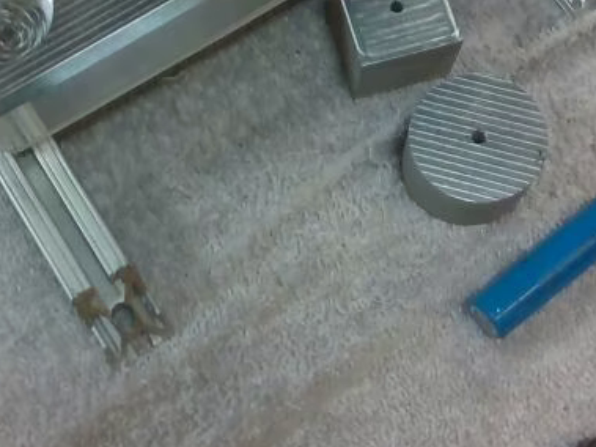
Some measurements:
The small square metal block @ (398, 36) doesn't move. Which way, right or left, does the blue cylinder @ (527, 285) need to travel in the image to reach it?
(1) right (2) left
2
Is the round metal disc @ (475, 155) too wide for the robot's fingers, which open to 0.1 meters?
(1) Yes (2) No
2
quick one: in the image, would the blue cylinder @ (527, 285) go down or up to get to the small square metal block @ (398, 36)?
(1) down (2) up
2
To bring the small square metal block @ (398, 36) over to the round metal disc @ (475, 155), does the robot need to move it down or up in the image?
(1) down (2) up
1
